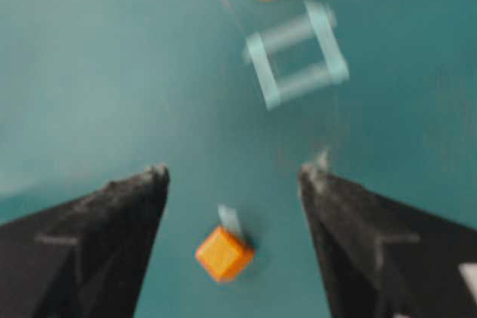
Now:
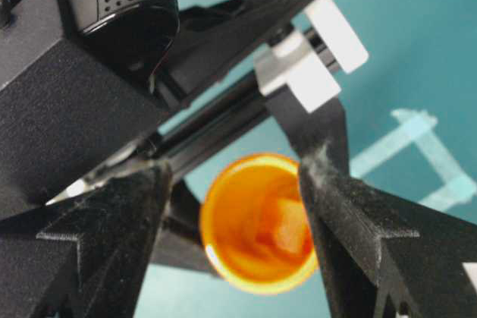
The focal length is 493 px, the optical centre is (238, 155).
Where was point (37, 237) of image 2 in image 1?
on the gripper
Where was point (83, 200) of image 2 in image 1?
on the gripper
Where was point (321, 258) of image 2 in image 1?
on the gripper
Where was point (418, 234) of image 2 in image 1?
on the gripper
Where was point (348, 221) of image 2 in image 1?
on the gripper
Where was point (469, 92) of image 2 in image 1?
out of view
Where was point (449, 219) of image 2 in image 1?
on the gripper
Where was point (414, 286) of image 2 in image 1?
on the gripper
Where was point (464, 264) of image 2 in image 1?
on the gripper
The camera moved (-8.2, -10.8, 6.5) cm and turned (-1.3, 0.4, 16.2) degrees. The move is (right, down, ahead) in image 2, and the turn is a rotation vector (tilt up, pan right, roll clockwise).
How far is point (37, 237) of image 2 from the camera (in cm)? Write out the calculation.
Same point in image 1: it moves with the camera, so can't triangulate
Depth ≈ 9.2 cm
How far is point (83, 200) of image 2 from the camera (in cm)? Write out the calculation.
Same point in image 1: it moves with the camera, so can't triangulate
Depth ≈ 11.4 cm
